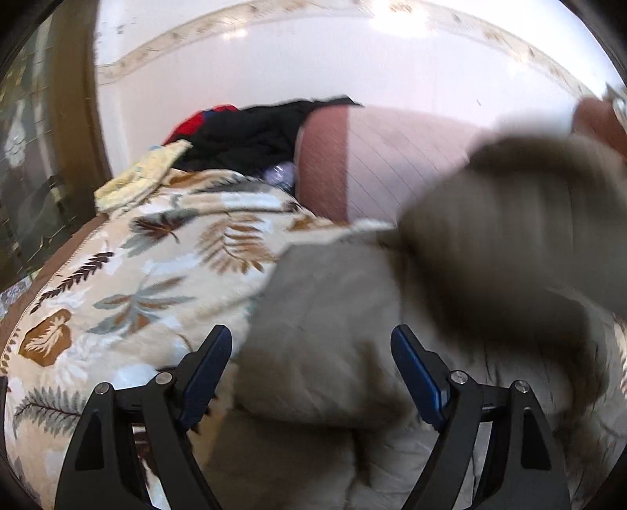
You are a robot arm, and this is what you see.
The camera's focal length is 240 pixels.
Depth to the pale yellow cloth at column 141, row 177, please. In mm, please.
~481 mm

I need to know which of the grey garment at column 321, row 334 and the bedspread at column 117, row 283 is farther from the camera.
The bedspread

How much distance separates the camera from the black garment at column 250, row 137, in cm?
~50.4 cm

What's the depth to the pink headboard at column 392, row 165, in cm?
~38.8 cm

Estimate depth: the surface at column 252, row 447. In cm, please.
~12.2 cm

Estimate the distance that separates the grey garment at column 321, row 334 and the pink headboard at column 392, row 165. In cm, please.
~34.7 cm

